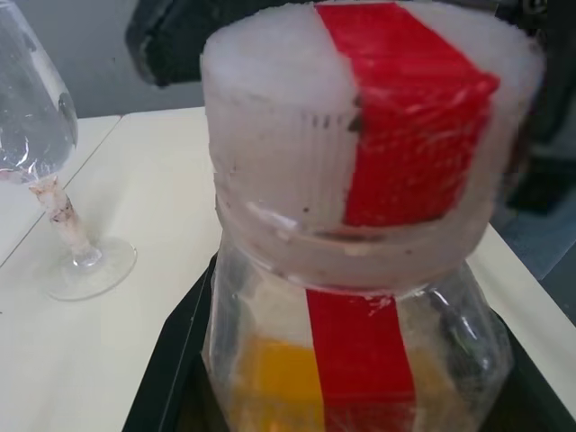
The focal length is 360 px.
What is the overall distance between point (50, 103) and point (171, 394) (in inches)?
8.61

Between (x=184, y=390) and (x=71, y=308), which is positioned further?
(x=71, y=308)

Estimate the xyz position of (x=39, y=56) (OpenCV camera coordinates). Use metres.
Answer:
(-0.139, -0.091, 0.199)

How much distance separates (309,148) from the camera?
3.76 inches

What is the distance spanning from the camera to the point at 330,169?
3.83 inches

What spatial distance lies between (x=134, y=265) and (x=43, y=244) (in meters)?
0.10

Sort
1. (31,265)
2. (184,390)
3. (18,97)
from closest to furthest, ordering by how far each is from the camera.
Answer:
1. (184,390)
2. (18,97)
3. (31,265)

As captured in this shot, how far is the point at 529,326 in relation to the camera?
227 millimetres

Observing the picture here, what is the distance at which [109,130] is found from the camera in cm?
52.9

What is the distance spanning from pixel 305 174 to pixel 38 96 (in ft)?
0.62

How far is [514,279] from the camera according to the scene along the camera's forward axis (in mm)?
256

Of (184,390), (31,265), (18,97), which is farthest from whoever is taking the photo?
(31,265)

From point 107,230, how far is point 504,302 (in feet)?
1.10

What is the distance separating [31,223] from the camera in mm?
353

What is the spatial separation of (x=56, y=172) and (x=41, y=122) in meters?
0.04

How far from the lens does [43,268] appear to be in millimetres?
299

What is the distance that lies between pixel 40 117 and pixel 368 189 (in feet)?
0.68

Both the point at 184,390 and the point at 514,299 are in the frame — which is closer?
the point at 184,390

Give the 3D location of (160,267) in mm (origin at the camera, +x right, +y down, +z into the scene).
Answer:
(-103, 42, 290)

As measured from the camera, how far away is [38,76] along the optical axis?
0.658 feet

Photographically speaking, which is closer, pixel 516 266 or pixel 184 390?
pixel 184 390

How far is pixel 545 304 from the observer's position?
0.786ft

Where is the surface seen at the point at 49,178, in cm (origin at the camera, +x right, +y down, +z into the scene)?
(-15.7, -2.5, 23.3)
